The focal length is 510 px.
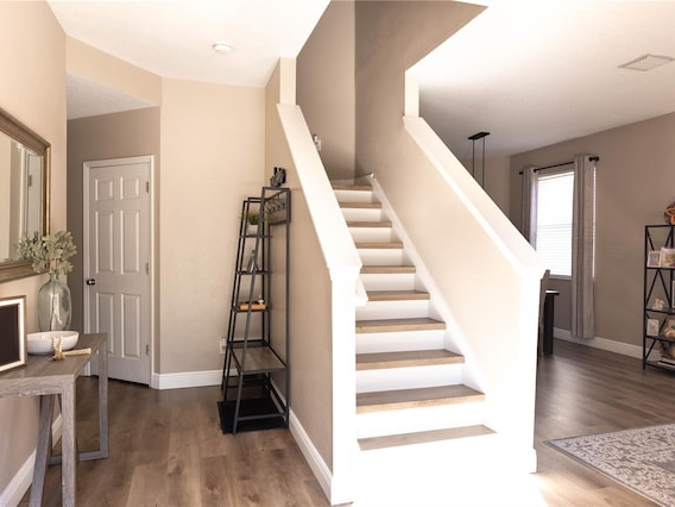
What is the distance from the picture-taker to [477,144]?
22.3 feet

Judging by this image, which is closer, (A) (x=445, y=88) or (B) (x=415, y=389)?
(B) (x=415, y=389)

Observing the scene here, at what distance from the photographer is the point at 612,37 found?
10.6ft

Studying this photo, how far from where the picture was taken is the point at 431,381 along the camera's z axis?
315 centimetres

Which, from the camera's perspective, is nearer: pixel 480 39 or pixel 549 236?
pixel 480 39

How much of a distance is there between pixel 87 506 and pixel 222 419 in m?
1.18

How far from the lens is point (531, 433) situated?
8.98ft

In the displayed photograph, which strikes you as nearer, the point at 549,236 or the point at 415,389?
the point at 415,389

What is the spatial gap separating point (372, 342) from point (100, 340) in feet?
5.31

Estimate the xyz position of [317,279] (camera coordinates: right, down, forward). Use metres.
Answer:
(-0.11, 0.14, 2.78)

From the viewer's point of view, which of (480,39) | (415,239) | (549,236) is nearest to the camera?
(480,39)

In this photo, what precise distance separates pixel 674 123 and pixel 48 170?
549cm

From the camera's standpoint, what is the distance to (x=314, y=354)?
284cm

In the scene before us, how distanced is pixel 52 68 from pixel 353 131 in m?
3.11

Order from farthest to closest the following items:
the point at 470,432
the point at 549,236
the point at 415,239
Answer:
1. the point at 549,236
2. the point at 415,239
3. the point at 470,432

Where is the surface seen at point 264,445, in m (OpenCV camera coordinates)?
(-0.45, 1.19, 3.17)

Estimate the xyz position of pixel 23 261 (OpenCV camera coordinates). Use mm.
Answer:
(-1542, 38, 2529)

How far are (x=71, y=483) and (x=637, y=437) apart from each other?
10.6 ft

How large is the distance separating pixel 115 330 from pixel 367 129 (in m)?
3.09

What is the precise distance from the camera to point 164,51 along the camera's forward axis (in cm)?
380

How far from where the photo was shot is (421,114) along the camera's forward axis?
5.23 meters

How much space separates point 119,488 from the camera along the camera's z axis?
2.64 metres

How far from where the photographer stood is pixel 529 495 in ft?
8.35
